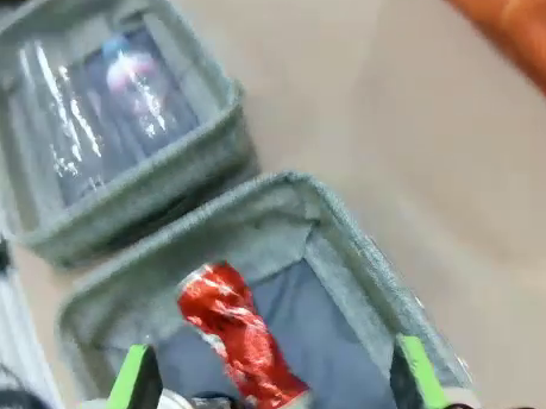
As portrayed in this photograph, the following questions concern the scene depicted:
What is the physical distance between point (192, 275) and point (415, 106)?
277 mm

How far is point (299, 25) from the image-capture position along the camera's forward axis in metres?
0.483

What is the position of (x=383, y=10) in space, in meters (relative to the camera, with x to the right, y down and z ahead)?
(0.137, -0.244, 0.489)

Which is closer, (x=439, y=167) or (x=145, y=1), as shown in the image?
(x=439, y=167)

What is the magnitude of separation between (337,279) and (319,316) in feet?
0.106

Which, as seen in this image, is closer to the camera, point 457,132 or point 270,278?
point 270,278

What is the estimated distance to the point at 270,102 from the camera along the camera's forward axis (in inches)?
17.09

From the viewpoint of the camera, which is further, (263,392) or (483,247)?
(483,247)

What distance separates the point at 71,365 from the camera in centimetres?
25.8

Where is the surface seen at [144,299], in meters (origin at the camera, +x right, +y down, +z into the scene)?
(-0.105, 0.076, 0.335)

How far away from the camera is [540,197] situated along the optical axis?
36.6 centimetres

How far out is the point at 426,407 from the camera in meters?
0.096

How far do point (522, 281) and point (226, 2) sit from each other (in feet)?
1.520

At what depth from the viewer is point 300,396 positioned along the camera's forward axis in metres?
0.258

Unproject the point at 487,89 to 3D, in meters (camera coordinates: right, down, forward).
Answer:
(0.236, -0.130, 0.426)

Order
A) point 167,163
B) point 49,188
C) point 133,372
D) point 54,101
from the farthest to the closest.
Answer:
point 54,101 > point 49,188 > point 167,163 > point 133,372

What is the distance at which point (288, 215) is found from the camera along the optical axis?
1.111 ft

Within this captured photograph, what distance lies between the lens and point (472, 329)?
0.320 meters

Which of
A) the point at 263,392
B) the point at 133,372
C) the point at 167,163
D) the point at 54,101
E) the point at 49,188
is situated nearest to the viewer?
the point at 133,372

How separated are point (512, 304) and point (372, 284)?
140 mm

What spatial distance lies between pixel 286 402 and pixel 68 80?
1.411 feet

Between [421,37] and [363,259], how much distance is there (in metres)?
0.317

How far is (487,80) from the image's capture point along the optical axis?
43.3 cm
